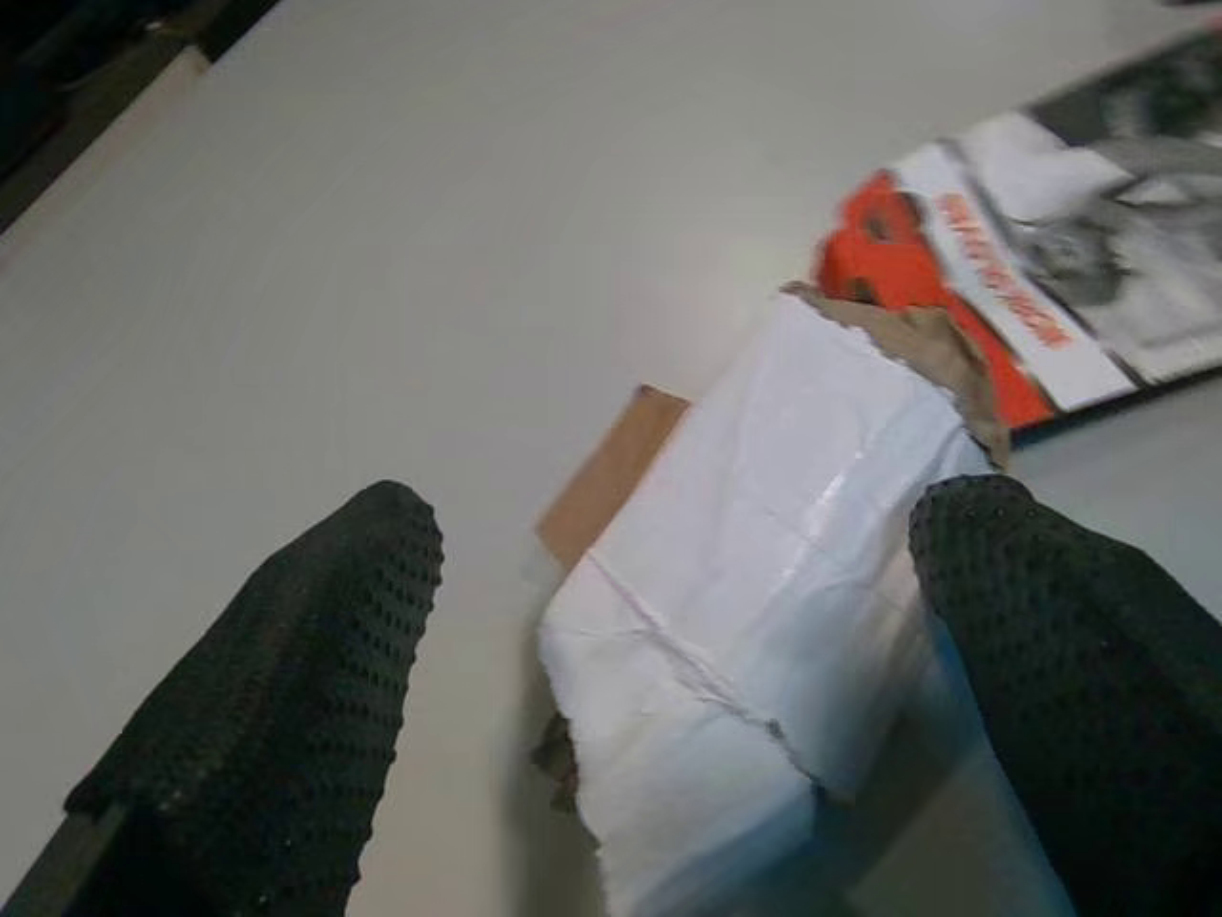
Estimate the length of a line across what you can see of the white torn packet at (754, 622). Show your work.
Real size ~ 7.9 cm
Edges: (597, 841), (928, 382)
Size in the image = sqrt((928 - 597)**2 + (841 - 382)**2) = 566 px
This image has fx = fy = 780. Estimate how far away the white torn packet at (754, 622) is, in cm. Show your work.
Depth = focal length * real size / size in the image = 780 * 7.9 / 566 = 10.9 cm
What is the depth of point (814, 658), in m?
0.102
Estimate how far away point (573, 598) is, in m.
0.118
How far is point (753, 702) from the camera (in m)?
0.100
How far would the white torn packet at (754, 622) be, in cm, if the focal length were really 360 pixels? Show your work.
Depth = focal length * real size / size in the image = 360 * 7.9 / 566 = 5.0 cm
